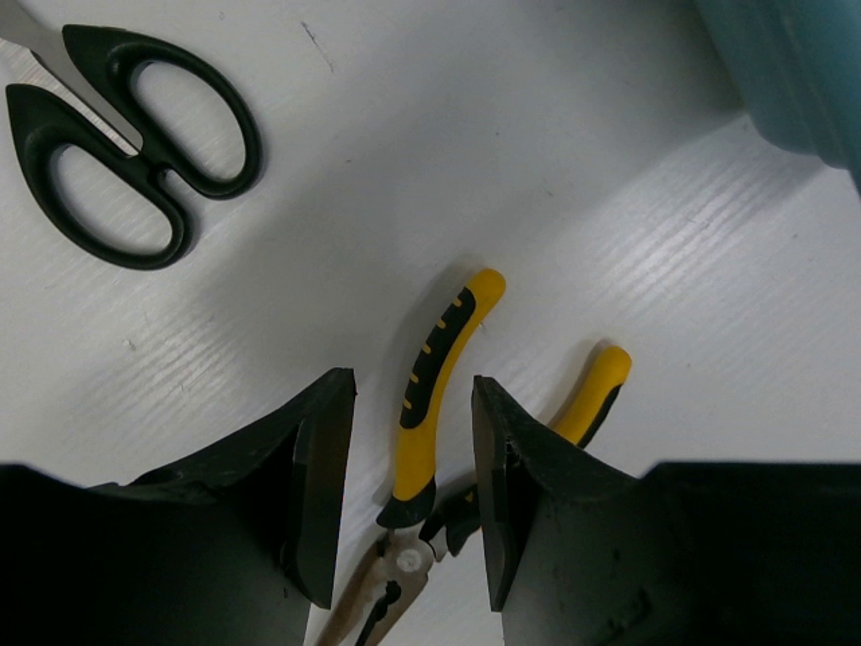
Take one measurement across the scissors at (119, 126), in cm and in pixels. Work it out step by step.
Real size ≈ 6.3 cm
Endpoints: (85, 250), (144, 36)
Apparent size = √((144 - 85)² + (250 - 36)²) = 222 px
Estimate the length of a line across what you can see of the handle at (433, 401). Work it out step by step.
Real size ≈ 9.2 cm
Endpoints: (392, 528), (476, 275)
Apparent size = √((476 - 392)² + (528 - 275)²) = 267 px
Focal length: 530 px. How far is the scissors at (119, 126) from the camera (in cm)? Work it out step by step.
Distance from the camera = focal length · real size / apparent size = 530 · 6.3 / 222 = 15.0 cm
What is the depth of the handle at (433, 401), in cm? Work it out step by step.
Distance from the camera = focal length · real size / apparent size = 530 · 9.2 / 267 = 18.3 cm
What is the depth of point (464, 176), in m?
0.174
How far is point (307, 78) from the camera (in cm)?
16.0
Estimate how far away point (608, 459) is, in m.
0.206
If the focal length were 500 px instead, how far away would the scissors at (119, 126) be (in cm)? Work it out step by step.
Distance from the camera = focal length · real size / apparent size = 500 · 6.3 / 222 = 14.2 cm
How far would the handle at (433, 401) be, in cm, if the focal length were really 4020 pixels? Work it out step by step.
Distance from the camera = focal length · real size / apparent size = 4020 · 9.2 / 267 = 138.5 cm
